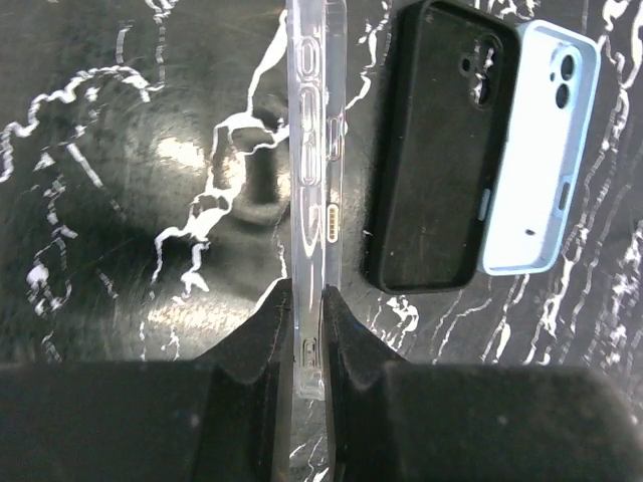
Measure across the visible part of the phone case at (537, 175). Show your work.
Real size ≈ 15.3 cm
Edges: (521, 273), (562, 28)
Size in pixels = √((562 - 521)² + (273 - 28)²) = 248 px
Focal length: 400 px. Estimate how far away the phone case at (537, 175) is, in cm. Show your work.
Depth = focal length · real size / size in pixels = 400 · 15.3 / 248 = 24.7 cm
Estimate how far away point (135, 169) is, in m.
0.151
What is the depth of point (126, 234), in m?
0.155
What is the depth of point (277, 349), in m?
0.085
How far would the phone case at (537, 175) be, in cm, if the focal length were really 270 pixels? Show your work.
Depth = focal length · real size / size in pixels = 270 · 15.3 / 248 = 16.7 cm
